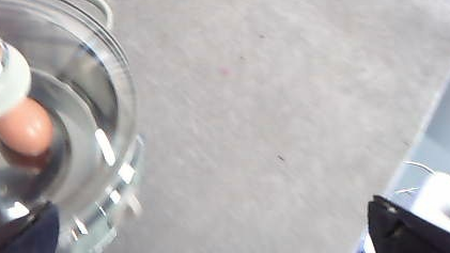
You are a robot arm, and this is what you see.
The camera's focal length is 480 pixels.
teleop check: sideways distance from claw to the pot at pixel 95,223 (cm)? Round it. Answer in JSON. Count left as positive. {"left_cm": 9}
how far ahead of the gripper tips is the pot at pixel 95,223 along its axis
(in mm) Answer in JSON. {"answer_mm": 202}
